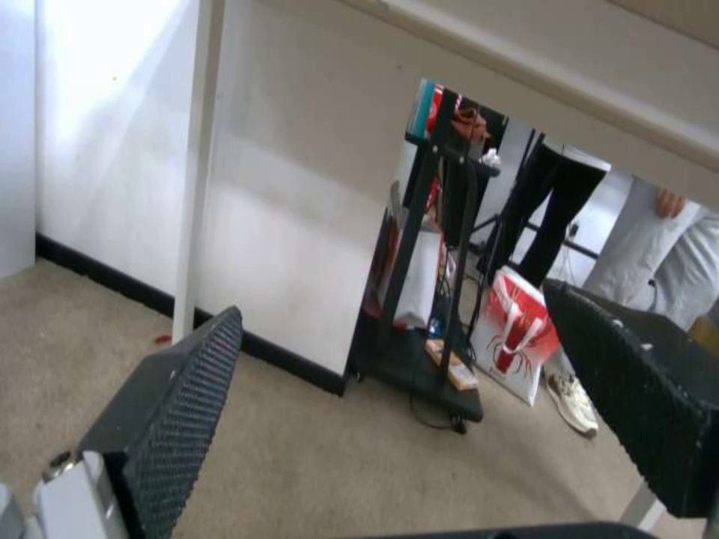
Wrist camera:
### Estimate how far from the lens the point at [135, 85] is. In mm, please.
874 millimetres

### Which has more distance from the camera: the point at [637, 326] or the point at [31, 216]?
the point at [31, 216]

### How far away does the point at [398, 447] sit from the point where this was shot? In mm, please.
957 millimetres

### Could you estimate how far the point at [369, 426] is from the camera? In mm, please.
977 millimetres

